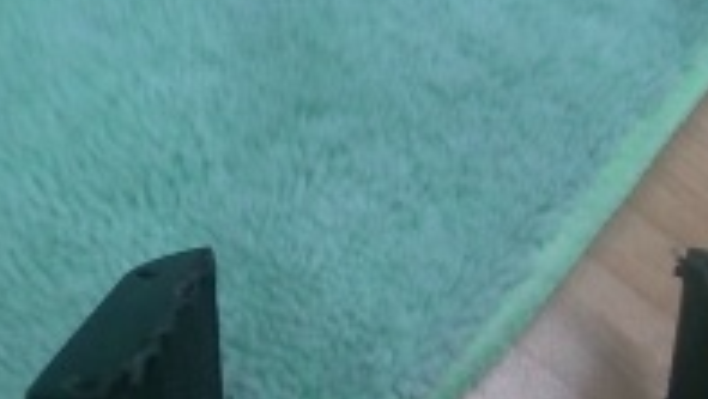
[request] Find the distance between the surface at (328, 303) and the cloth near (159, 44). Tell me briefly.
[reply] Straight line: 0.047 m.
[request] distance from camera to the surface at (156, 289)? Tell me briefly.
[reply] I'd estimate 0.082 m.
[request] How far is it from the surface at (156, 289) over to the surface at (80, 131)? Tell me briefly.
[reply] Somewhere around 0.038 m.
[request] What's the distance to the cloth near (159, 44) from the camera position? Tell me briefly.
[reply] 0.121 m, roughly.
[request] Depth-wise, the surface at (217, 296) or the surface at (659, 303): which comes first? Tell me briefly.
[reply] The surface at (217, 296) is closest.
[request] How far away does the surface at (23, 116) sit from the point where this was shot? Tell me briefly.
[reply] 0.112 m, roughly.
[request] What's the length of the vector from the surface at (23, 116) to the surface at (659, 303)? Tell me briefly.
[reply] Close to 0.097 m.
